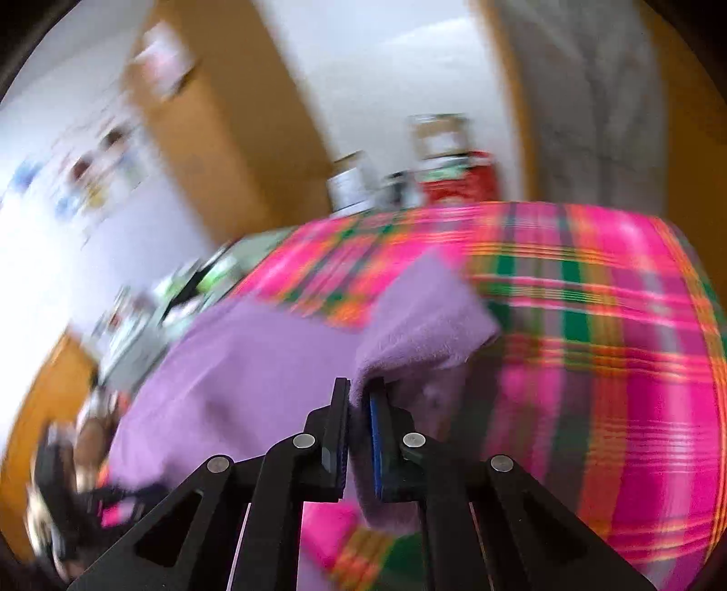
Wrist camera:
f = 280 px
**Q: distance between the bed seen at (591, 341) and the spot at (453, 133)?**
102.8 centimeters

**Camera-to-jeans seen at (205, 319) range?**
No jeans in view, so I can't say.

